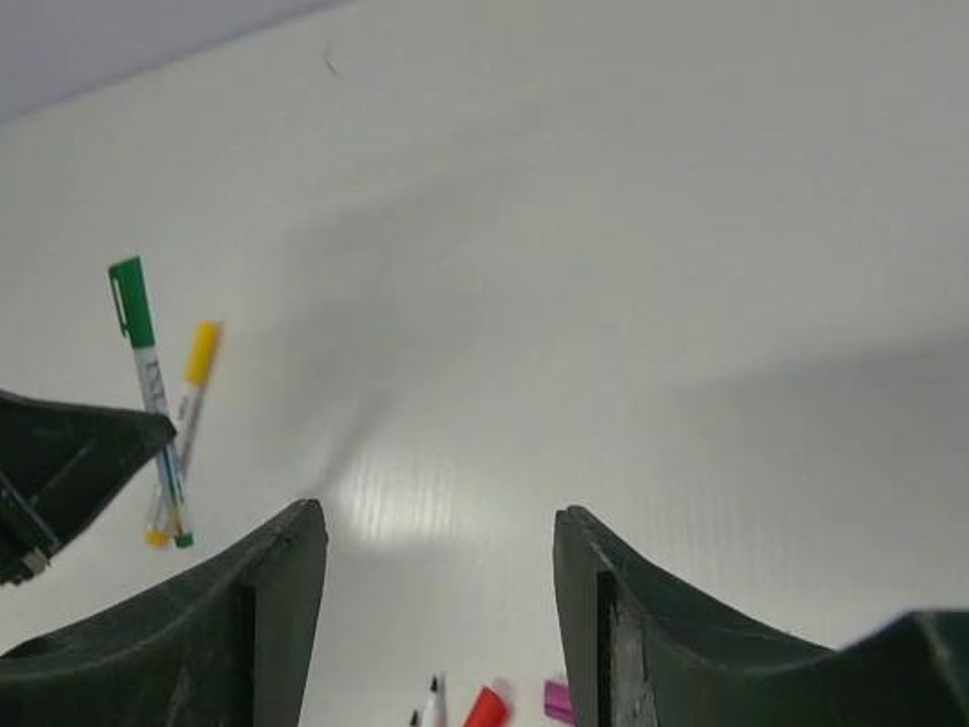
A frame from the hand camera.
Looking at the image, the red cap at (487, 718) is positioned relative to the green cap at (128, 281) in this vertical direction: down.
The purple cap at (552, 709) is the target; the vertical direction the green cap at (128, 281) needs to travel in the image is down.
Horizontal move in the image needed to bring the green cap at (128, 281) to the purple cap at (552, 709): right.
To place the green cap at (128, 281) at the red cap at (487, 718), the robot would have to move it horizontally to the right in the image.
